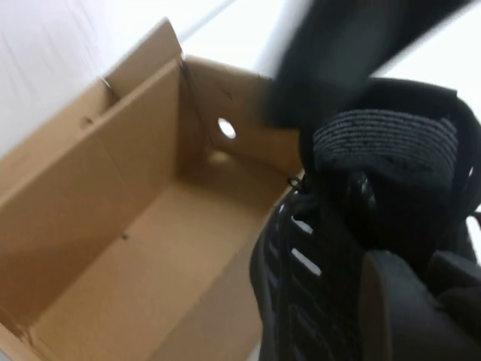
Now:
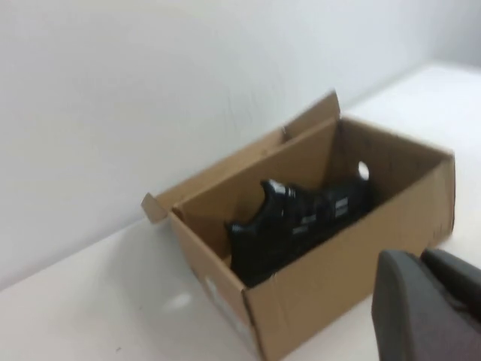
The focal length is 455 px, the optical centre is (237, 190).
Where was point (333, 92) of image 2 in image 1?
[166, 23]
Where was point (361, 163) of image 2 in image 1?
[221, 120]
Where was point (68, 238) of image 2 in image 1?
out of view
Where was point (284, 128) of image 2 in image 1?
[107, 81]
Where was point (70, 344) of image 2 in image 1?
out of view
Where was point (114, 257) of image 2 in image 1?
out of view
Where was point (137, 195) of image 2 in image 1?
out of view
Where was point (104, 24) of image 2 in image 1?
out of view
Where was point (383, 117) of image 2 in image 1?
[232, 50]
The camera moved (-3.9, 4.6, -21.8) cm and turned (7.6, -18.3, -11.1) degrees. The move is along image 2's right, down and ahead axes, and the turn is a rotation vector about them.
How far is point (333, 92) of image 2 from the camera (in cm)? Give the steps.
In image 1: (166, 23)
Lens distortion: small
With the camera's turn undone = (166, 23) rotated by (-7.6, 18.3, 11.1) degrees = (339, 91)
Disparity in x = 339 − 333 = 6 px, too small to triangulate
Depth ≈ 73.8 cm
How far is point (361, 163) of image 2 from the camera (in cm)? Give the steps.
In image 1: (221, 120)
Lens distortion: small
With the camera's turn undone = (221, 120) rotated by (-7.6, 18.3, 11.1) degrees = (377, 192)
Disparity in y = 192 − 163 = 29 px
Pixels from centre = 192 − 190 = 2 px
Depth = (focal length × move down − pixels from centre × move ahead) ÷ disparity = (455 × 4.6 − 2 × (-21.8)) ÷ 29 = (2093 − (-43.6)) ÷ 29 = 2136.6 ÷ 29 = 73.7 cm
